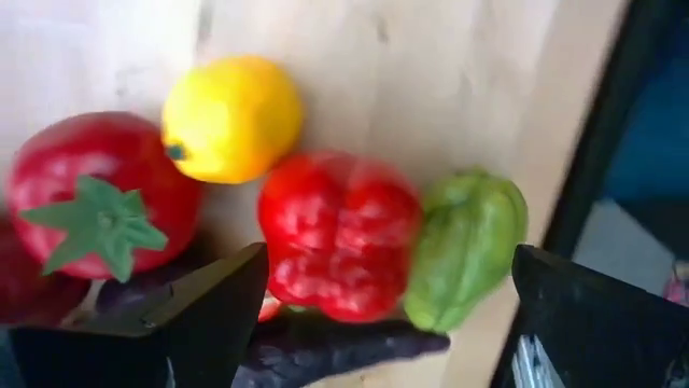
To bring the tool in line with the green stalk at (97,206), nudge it left.
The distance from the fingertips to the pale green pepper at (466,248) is 0.096 meters.
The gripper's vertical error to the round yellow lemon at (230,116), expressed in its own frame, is 0.038 meters up.
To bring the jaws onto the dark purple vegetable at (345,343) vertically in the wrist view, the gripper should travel 0.100 meters down.
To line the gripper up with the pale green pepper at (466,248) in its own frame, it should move 0.054 meters right and 0.035 meters down.
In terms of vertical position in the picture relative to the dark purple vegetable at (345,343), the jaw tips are further up.
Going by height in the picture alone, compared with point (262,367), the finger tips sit higher.
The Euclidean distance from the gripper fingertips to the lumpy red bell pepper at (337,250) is 0.039 meters.
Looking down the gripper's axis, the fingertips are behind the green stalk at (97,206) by 0.024 meters.
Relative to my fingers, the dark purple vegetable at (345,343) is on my left.
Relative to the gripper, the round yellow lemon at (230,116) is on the left.
